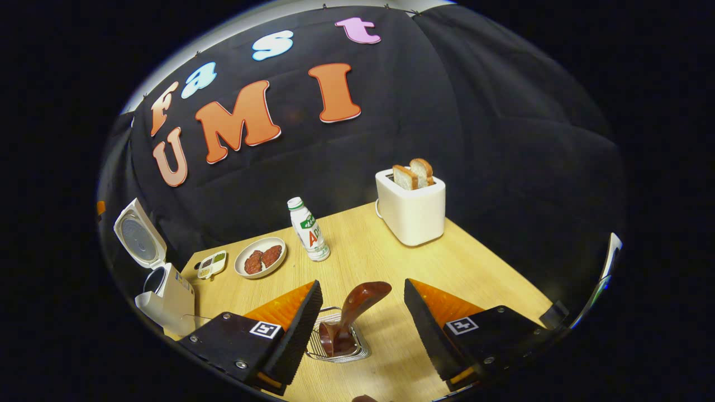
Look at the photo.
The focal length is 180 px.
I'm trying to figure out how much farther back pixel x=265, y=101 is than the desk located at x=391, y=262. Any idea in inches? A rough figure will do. 4 in
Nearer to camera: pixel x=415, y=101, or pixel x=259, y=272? pixel x=259, y=272
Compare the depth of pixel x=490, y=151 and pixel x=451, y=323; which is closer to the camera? pixel x=451, y=323
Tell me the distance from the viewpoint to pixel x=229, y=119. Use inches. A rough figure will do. 19 in
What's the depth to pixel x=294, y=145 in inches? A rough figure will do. 24 in
